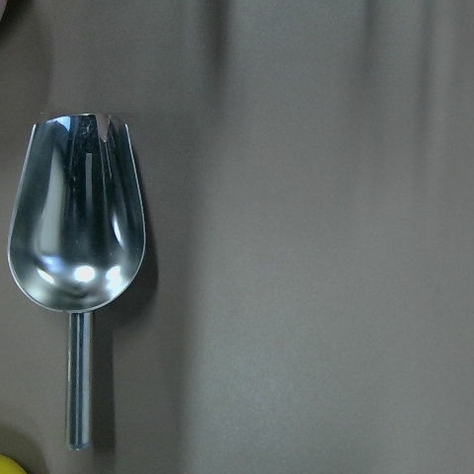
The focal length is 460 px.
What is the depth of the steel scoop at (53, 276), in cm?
32.0
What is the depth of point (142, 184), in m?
0.358
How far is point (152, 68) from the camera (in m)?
0.350
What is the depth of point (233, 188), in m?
0.357
